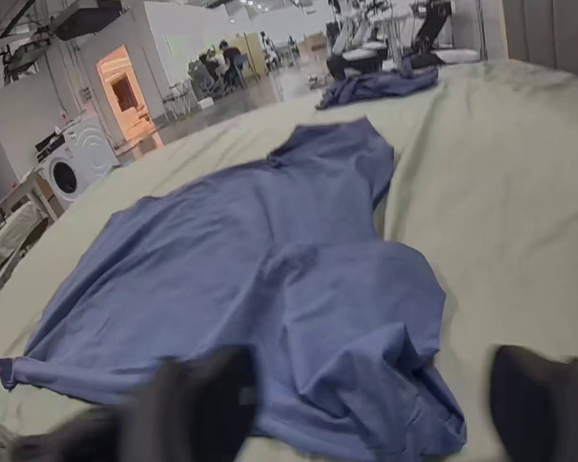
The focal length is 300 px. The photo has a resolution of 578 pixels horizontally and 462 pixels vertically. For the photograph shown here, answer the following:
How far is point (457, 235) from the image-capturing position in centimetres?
24.6

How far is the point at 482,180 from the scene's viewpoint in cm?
29.6

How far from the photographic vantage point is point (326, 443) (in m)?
0.154

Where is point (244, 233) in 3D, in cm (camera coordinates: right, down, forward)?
(-5.7, 0.3, 37.4)

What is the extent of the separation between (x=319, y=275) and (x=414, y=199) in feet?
0.496

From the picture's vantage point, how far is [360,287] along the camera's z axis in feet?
0.709

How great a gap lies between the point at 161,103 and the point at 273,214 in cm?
783.0

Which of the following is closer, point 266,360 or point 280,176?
point 266,360

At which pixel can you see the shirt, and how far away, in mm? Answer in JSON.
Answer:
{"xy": [251, 254], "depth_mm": 334}

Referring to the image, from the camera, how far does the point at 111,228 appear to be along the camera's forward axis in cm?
60.0

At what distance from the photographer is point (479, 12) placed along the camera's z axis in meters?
2.229

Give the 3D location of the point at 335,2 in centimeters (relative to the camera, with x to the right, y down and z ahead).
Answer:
(41.4, -302.9, 314.9)

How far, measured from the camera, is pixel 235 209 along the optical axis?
0.437 m

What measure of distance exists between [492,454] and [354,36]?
4499 mm

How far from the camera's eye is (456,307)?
0.623 ft

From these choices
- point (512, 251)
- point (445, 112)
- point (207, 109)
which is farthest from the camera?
point (207, 109)

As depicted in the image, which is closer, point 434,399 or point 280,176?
point 434,399

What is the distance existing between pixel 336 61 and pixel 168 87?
4829 mm
